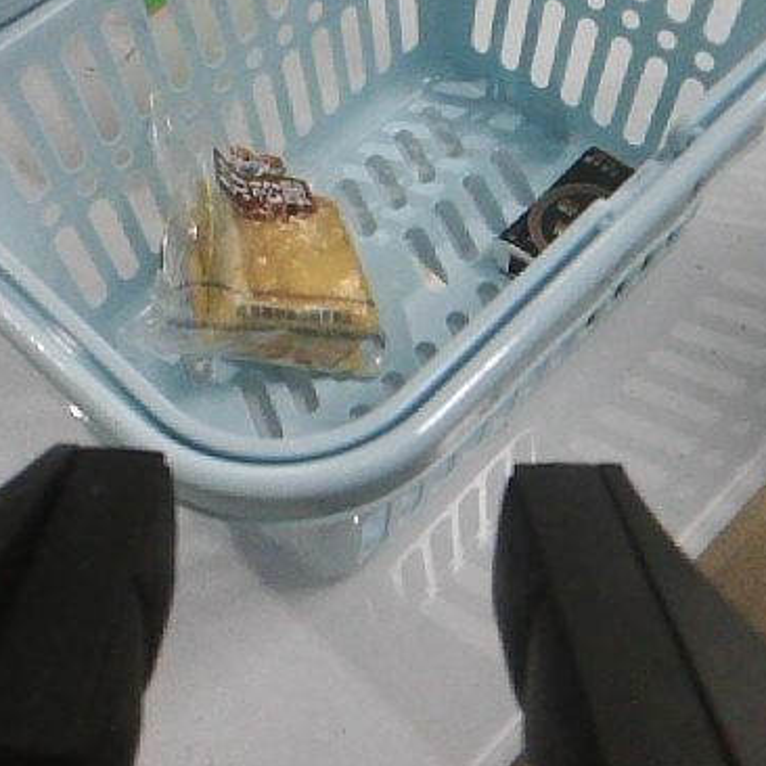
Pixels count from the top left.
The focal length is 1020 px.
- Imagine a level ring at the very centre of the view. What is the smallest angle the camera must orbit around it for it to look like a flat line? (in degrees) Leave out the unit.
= 63
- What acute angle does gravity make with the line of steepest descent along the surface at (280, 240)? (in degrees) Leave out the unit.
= 61
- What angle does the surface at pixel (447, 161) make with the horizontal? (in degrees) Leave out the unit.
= 0
